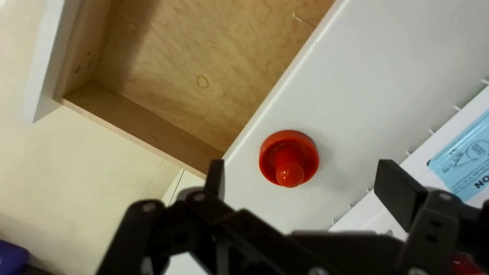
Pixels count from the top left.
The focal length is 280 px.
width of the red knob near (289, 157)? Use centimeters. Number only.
7
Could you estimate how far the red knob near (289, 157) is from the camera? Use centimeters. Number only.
33
